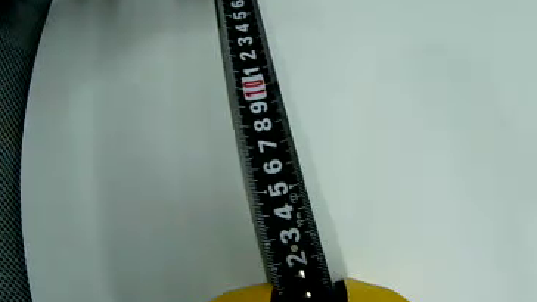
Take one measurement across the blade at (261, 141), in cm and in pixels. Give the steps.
Physical size: about 2.0 cm
Edge pixels: (241, 147), (290, 135)
Size in the image = sqrt((290 - 241)^2 + (147 - 135)^2) = 50 px
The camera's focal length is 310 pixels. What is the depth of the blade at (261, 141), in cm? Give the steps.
Distance from the camera = focal length * physical size / size in the image = 310 * 2.0 / 50 = 12.4 cm
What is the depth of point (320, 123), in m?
0.148
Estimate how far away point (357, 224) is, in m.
0.132
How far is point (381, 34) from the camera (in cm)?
16.2
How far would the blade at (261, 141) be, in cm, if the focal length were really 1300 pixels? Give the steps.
Distance from the camera = focal length * physical size / size in the image = 1300 * 2.0 / 50 = 52.0 cm
